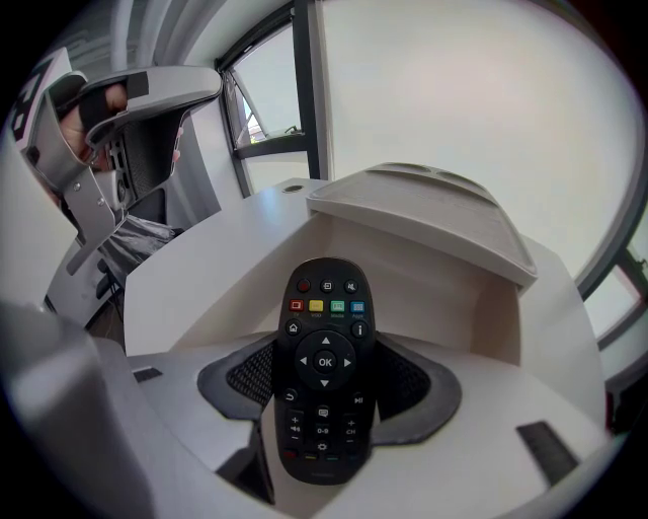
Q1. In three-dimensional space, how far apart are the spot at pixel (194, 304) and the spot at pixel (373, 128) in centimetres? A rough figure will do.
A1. 83

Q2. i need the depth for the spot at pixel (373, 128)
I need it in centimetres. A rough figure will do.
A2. 54

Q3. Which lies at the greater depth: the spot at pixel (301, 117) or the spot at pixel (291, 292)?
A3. spot at pixel (301, 117)

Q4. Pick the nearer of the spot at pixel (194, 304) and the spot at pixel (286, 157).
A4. spot at pixel (194, 304)

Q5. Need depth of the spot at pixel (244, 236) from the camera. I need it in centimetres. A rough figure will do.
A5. 24

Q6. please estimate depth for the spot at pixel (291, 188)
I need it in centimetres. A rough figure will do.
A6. 42

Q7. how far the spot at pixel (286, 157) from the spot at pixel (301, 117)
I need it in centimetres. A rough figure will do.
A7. 33

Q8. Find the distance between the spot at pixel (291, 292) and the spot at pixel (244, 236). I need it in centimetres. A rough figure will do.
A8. 19

